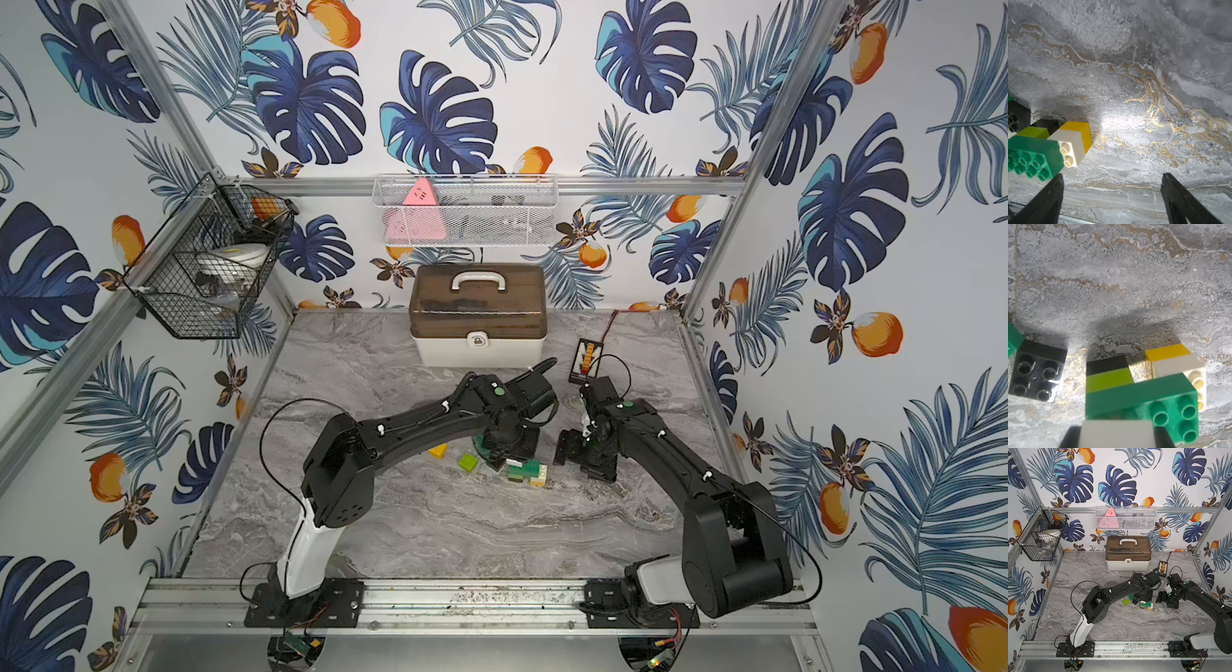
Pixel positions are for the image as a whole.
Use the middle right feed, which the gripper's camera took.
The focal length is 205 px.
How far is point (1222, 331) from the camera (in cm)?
17.0
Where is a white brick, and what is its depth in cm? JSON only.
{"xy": [1116, 447], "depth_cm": 7.6}
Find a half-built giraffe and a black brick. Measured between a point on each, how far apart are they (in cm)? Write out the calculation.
Half-built giraffe: pixel (1142, 401), depth ~ 11.2 cm
Black brick: pixel (1038, 370), depth ~ 13.9 cm
Gap across the image ~ 6.9 cm
Depth gap = 13.9 - 11.2 = 2.7 cm
Distance = sqrt(gap across the image**2 + depth gap**2) = sqrt(6.9**2 + 2.7**2) = 7.4 cm
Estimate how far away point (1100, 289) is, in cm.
14.8
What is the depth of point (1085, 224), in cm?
13.5
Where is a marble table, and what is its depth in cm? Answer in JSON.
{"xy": [1178, 247], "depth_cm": 14.6}
